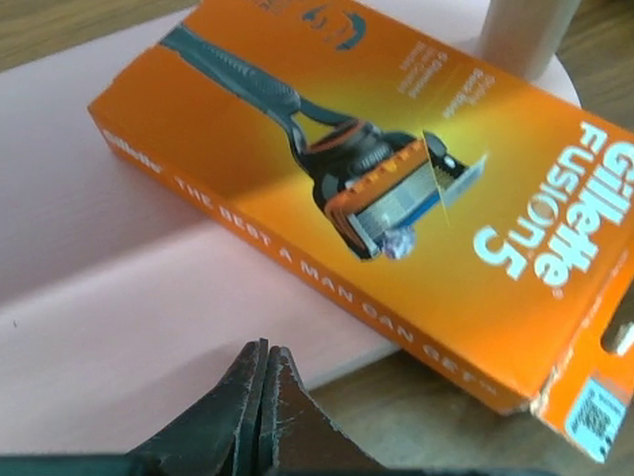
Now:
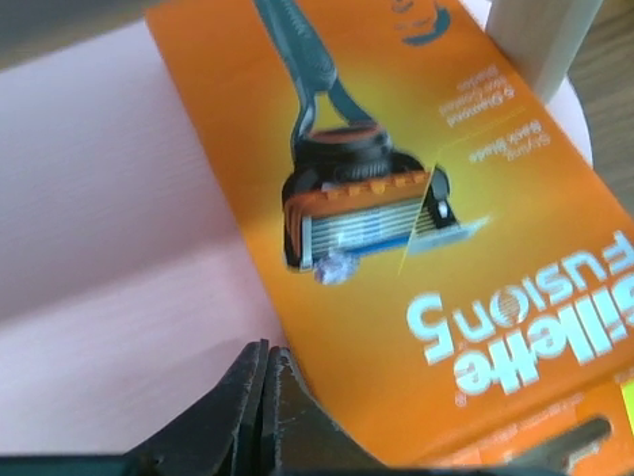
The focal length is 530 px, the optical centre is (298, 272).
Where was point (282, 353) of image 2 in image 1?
on the gripper
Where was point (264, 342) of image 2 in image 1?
on the gripper
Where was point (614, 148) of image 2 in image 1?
hidden
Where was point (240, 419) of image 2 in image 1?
on the gripper
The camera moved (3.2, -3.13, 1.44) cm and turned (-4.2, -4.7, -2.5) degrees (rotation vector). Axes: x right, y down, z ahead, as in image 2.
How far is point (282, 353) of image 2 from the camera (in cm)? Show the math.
Match in image 1: it moves with the camera, so can't triangulate
Depth ≈ 13.6 cm
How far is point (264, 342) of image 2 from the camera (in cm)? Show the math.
Match in image 1: it moves with the camera, so can't triangulate
Depth ≈ 14.8 cm
